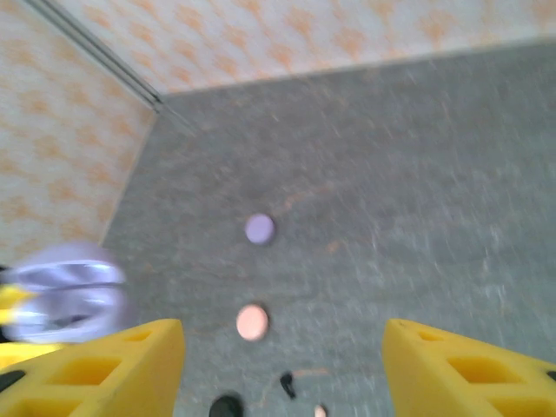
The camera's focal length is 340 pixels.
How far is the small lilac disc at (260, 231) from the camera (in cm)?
57.8
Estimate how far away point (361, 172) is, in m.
0.53
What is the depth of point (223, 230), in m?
0.61
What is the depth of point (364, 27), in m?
0.57
